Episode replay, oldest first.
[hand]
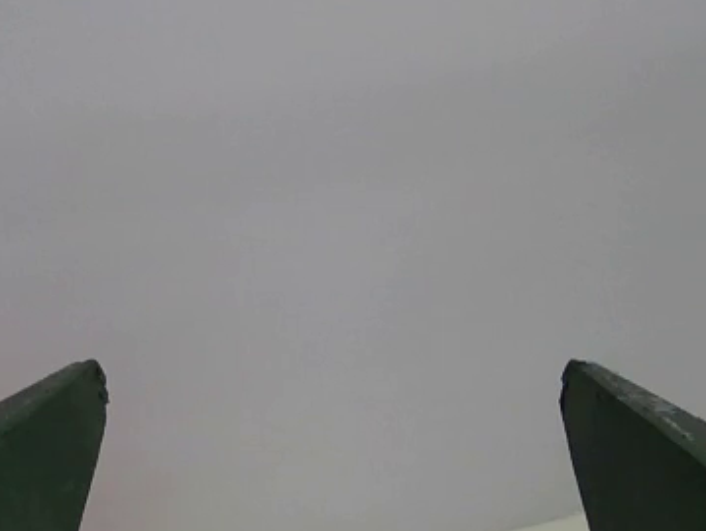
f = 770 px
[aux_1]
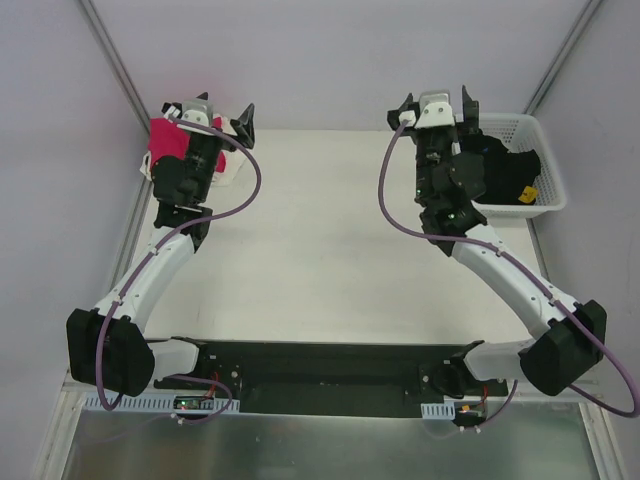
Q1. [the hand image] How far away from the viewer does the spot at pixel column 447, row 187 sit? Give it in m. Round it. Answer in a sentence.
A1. Seen from the camera, the spot at pixel column 447, row 187 lies at a depth of 0.54 m.

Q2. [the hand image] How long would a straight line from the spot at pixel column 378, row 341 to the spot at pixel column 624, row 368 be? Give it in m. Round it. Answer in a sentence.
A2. The estimated distance from the spot at pixel column 624, row 368 to the spot at pixel column 378, row 341 is 0.22 m.

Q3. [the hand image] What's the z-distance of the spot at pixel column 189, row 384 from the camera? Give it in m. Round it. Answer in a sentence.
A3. The range from the camera to the spot at pixel column 189, row 384 is 0.54 m.

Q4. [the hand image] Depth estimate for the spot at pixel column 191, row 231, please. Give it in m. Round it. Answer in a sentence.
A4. Seen from the camera, the spot at pixel column 191, row 231 lies at a depth of 0.50 m.

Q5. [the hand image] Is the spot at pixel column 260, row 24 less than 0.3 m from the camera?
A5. No

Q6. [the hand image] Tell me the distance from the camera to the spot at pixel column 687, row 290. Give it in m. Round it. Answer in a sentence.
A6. Relative to the camera, the spot at pixel column 687, row 290 sits at a depth of 0.62 m.

